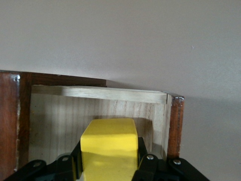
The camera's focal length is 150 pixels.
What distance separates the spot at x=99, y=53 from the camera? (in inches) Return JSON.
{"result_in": 13.0}

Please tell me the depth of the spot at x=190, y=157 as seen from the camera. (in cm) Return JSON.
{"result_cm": 29.1}

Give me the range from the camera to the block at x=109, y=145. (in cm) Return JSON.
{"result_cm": 12.6}

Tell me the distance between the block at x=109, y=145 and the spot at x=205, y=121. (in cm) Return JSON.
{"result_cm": 23.5}

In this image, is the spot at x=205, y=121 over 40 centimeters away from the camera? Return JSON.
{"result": false}

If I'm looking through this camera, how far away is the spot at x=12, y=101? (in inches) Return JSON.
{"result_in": 4.5}

